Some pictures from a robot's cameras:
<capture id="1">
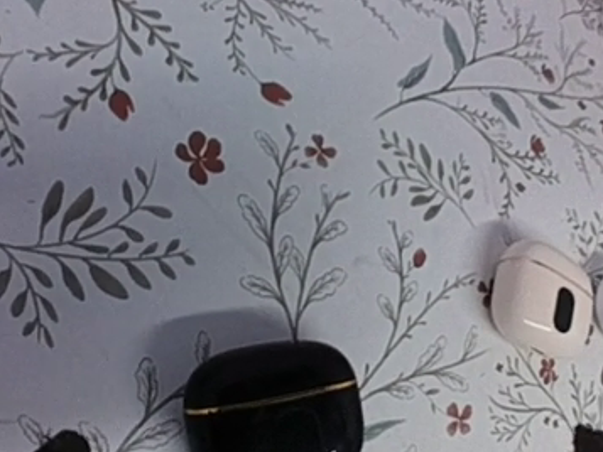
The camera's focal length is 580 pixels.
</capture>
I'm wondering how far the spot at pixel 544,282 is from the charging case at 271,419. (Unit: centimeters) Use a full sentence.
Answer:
The spot at pixel 544,282 lies at a distance from the charging case at 271,419 of about 12.5 centimetres.
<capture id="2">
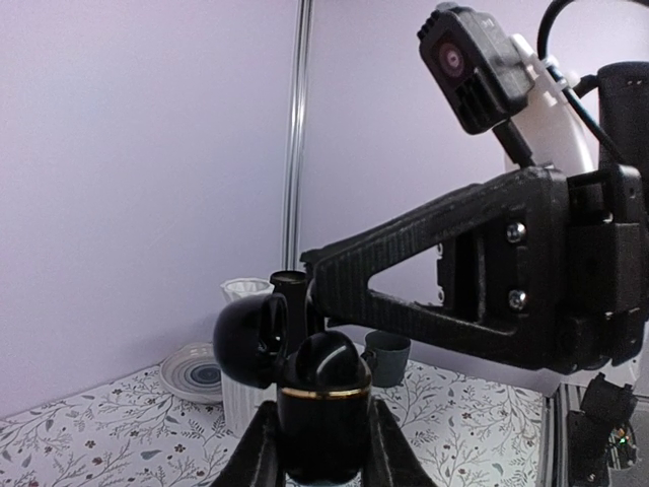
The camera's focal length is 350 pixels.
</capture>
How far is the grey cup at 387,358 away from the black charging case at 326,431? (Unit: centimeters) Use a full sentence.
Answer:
From the grey cup at 387,358 to the black charging case at 326,431 it is 57.6 centimetres.
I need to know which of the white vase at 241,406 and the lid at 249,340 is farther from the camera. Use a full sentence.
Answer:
Of the white vase at 241,406 and the lid at 249,340, the one with the larger depth is the white vase.
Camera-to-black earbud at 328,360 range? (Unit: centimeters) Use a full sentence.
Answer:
The camera is separated from the black earbud at 328,360 by 7.4 centimetres.
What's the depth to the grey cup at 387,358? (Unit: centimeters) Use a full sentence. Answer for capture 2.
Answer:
The depth of the grey cup at 387,358 is 60.2 centimetres.
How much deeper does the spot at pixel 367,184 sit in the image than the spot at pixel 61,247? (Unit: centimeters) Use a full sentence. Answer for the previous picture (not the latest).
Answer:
The spot at pixel 367,184 sits deeper in the scene than the spot at pixel 61,247, by 5.6 centimetres.
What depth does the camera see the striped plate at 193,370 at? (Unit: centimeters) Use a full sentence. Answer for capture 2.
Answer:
The estimated depth of the striped plate at 193,370 from the camera is 60.9 centimetres.
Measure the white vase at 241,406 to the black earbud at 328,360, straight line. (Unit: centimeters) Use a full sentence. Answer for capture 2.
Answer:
The black earbud at 328,360 lies at a distance from the white vase at 241,406 of about 44.2 centimetres.
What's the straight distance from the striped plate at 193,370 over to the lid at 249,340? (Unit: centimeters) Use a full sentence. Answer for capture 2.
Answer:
The vector from the striped plate at 193,370 to the lid at 249,340 has a length of 61.6 centimetres.
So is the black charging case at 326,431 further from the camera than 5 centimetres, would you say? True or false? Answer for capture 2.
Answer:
true
